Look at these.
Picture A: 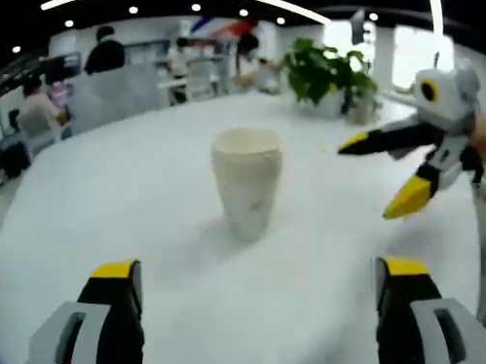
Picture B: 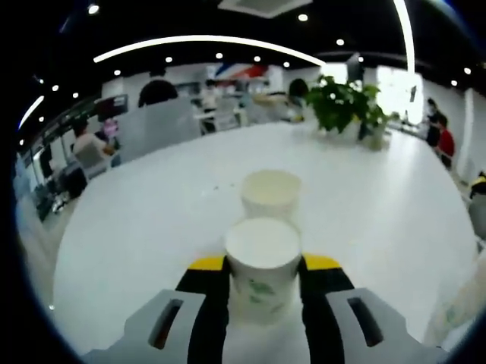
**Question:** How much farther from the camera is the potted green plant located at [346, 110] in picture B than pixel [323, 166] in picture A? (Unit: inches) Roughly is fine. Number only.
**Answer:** 5

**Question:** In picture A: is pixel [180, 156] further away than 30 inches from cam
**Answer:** No

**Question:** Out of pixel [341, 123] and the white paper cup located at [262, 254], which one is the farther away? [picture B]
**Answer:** pixel [341, 123]

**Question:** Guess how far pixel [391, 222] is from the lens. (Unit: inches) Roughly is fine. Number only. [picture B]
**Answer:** 8

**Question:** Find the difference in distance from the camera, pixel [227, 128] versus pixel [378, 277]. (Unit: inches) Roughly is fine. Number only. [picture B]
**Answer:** 96

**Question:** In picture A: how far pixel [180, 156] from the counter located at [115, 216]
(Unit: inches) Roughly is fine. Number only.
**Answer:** 8

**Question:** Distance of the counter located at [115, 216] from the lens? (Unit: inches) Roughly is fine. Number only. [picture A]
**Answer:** 11

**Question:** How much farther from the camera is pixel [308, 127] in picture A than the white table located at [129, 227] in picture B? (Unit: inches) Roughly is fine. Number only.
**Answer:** 15

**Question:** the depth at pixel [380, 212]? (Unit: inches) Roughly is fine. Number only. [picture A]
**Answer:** 10

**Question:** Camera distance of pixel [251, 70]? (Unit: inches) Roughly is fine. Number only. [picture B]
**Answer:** 183

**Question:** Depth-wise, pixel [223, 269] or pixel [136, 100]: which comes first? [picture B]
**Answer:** pixel [223, 269]

